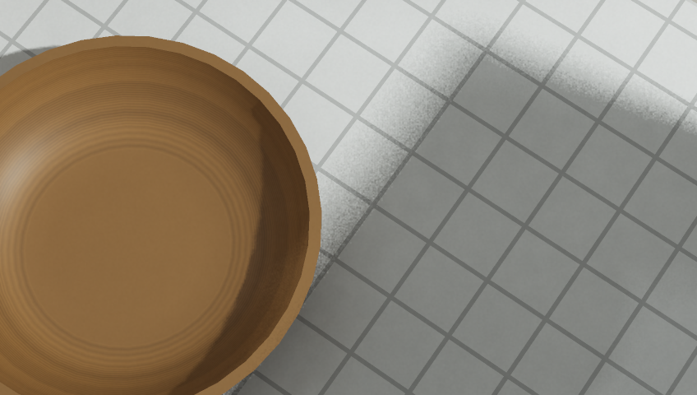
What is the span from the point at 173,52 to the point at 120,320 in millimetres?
69

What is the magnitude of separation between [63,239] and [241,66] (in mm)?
67

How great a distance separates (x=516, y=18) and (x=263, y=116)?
79mm

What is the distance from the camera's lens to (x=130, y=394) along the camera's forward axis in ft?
1.236

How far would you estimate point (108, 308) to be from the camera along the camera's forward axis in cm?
39.2

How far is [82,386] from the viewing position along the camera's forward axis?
379mm

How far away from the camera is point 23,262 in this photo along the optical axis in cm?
39.6

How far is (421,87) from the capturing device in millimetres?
415

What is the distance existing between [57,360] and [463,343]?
4.00 inches

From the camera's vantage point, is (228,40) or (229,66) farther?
(228,40)

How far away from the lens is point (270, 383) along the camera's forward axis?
39.0 centimetres

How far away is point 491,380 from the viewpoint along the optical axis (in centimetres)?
38.9

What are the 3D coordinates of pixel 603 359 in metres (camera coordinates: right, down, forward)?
(0.064, 0.041, 0.391)

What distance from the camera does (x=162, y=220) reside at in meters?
0.399

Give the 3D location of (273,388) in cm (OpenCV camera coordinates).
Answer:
(-1.9, 4.8, 38.9)

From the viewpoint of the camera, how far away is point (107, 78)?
1.315 feet

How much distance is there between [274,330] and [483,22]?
0.355 feet

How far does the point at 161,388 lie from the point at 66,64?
0.086m

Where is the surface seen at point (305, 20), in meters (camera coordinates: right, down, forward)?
(-0.012, -0.048, 0.421)

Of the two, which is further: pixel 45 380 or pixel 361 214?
pixel 361 214
